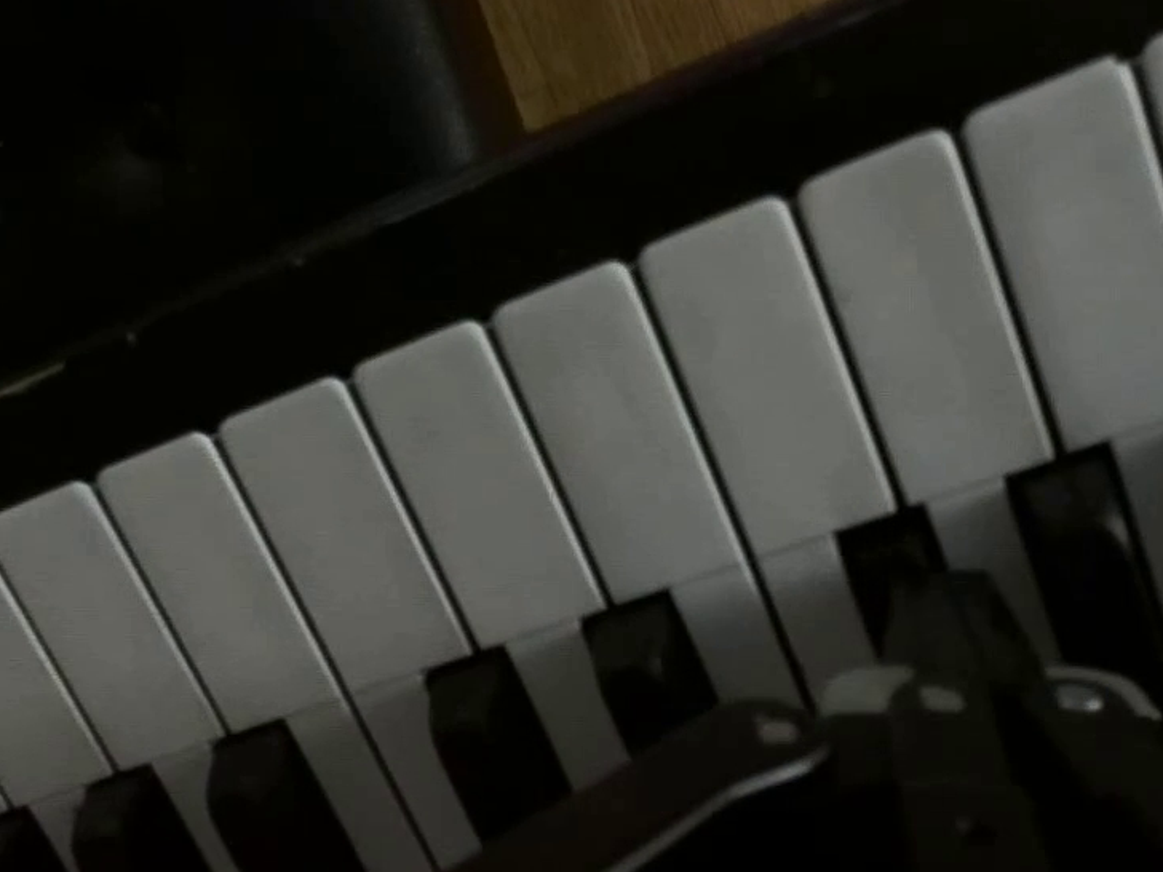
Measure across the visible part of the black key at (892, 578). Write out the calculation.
True size ≈ 1.5 cm
Edges: (852, 593), (945, 560)
Apparent size = sqrt((945 - 852)^2 + (593 - 560)^2) = 99 px
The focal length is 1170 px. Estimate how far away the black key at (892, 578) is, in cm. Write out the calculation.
Depth = focal length * true size / apparent size = 1170 * 1.5 / 99 = 17.7 cm
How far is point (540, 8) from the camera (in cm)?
88.7
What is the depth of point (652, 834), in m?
0.103
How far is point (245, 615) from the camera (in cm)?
19.0
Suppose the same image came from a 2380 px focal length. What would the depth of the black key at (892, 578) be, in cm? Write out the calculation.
Depth = focal length * true size / apparent size = 2380 * 1.5 / 99 = 36.1 cm
